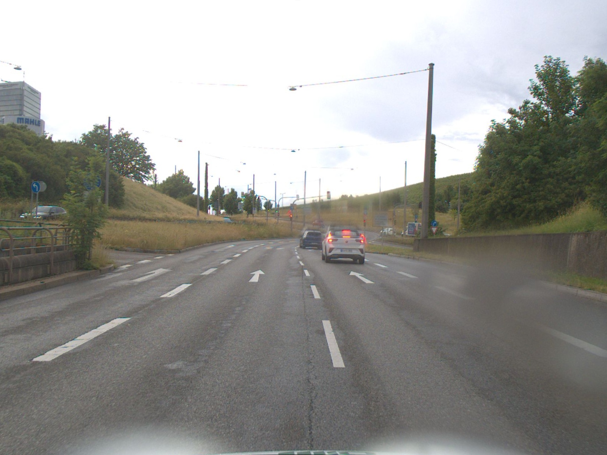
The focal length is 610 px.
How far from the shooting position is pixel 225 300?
12.2 meters

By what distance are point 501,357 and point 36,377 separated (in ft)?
16.5

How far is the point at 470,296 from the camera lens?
13188mm

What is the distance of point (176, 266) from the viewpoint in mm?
21570

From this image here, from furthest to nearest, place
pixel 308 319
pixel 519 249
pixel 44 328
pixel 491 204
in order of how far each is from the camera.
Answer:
pixel 491 204 > pixel 519 249 > pixel 308 319 > pixel 44 328

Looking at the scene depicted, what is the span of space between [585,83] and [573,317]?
11.4 metres

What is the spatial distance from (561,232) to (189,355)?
51.3 ft

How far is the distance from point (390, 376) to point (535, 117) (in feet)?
99.3

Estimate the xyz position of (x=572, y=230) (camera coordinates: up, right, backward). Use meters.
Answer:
(-0.09, 8.13, -18.63)

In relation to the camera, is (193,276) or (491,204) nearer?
(193,276)

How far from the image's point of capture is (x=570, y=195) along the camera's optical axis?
29067mm

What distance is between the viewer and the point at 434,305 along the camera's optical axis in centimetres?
1167

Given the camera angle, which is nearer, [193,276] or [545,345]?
[545,345]

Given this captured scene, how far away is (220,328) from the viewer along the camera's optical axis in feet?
29.0

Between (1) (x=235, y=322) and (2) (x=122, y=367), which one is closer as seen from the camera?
(2) (x=122, y=367)

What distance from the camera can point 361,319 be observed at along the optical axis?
9.74 meters

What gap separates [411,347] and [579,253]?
12196 millimetres

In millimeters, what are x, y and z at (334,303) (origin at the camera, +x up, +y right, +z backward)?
(-1402, 593, -11939)

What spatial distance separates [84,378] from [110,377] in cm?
25

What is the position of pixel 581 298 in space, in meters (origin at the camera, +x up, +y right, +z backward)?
(-1.43, 5.88, -13.05)

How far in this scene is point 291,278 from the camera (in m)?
17.5

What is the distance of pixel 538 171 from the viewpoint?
1192 inches

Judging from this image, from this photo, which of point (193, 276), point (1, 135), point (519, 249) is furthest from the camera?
point (1, 135)
